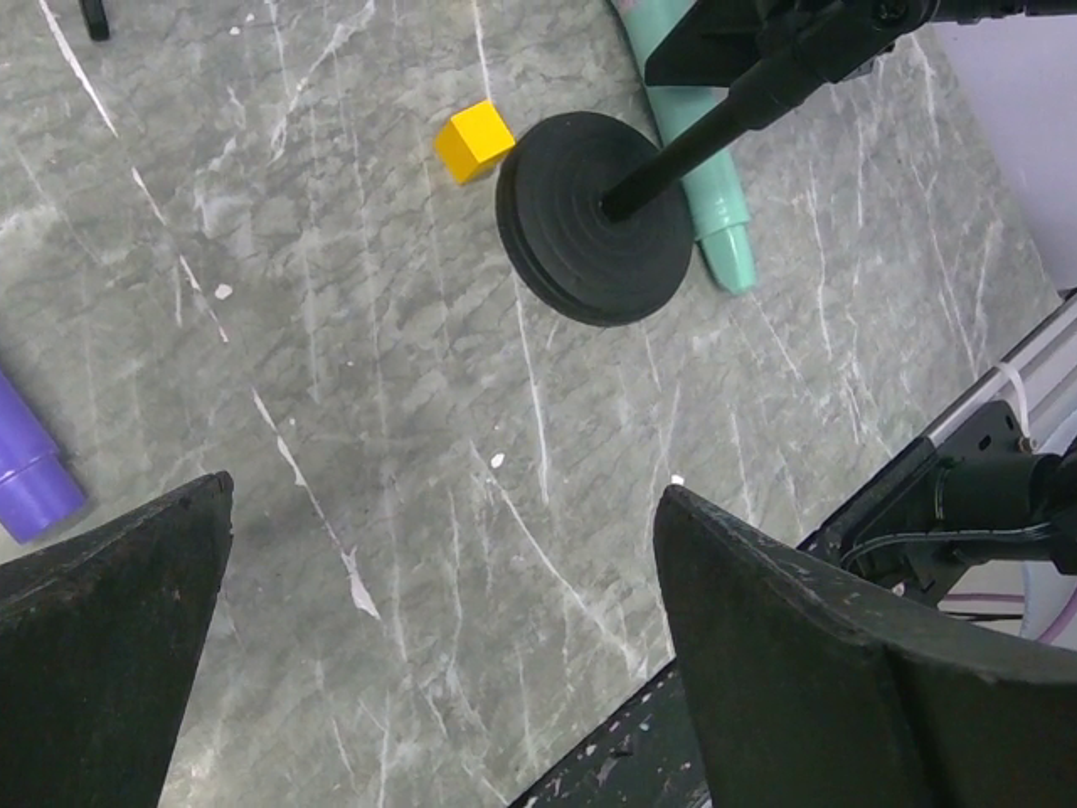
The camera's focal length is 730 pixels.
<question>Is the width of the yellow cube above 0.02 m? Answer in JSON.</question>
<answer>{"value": true}</answer>
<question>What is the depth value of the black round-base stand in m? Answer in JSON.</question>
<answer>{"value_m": 0.364}</answer>
